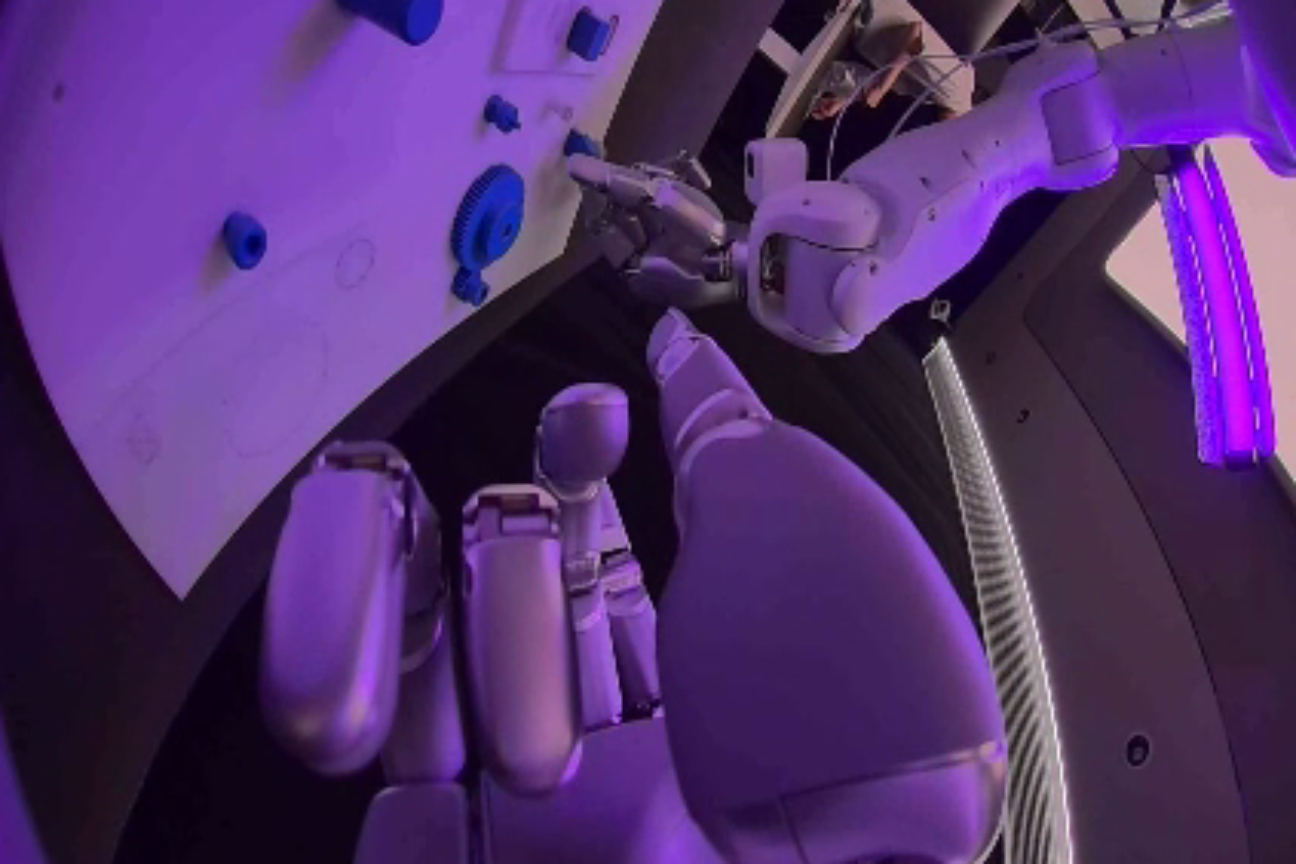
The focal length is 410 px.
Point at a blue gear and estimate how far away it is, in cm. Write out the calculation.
Pixel: (488, 216)
Endpoints: (454, 288), (513, 170)
Span in pixels = √((513 - 454)² + (288 - 170)²) = 132 px
Real span ≈ 7.5 cm
Distance = focal length × real span / span in pixels = 410 × 7.5 / 132 = 23.3 cm
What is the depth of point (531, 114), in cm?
21.2
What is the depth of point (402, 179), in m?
0.151
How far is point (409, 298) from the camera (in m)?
0.209
